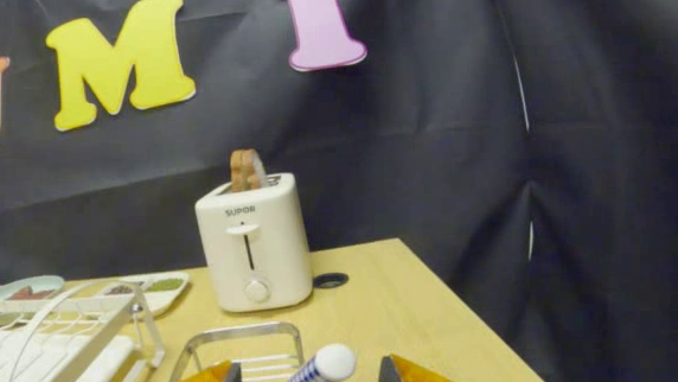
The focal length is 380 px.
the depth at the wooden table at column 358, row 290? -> 46.9 cm
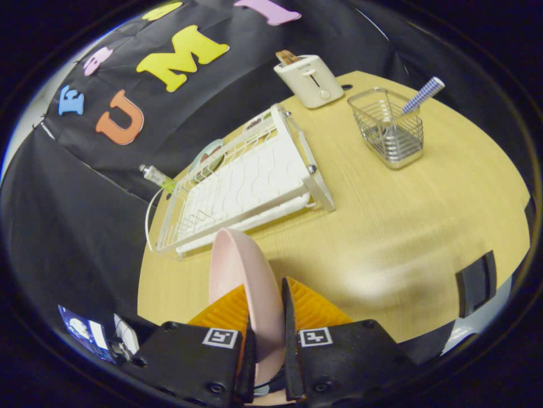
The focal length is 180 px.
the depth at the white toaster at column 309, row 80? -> 33.7 cm
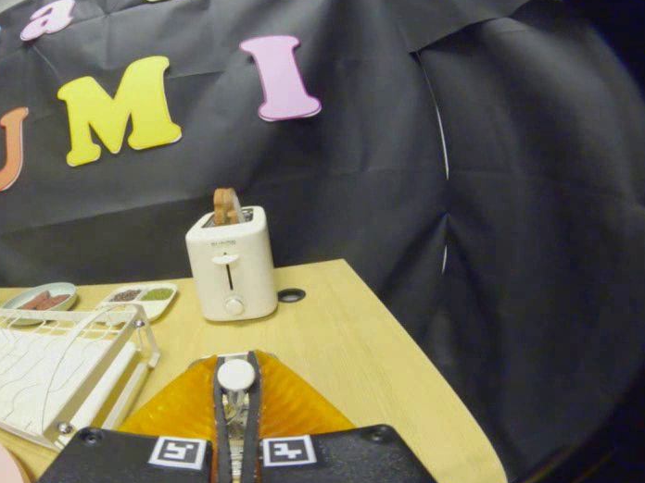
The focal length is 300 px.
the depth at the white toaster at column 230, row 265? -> 39.9 cm
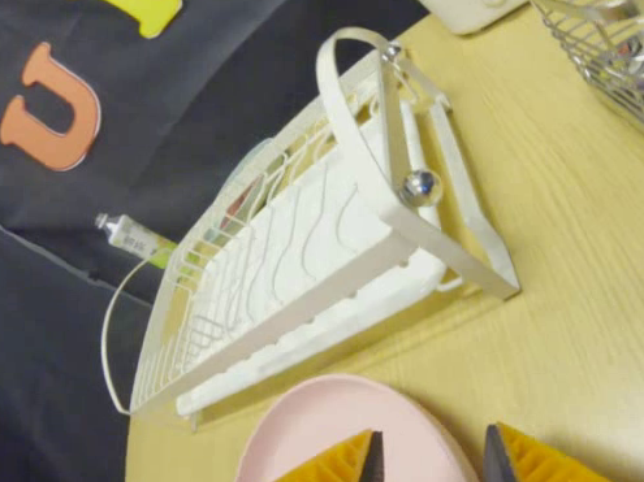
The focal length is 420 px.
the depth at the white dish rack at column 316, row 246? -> 37.5 cm
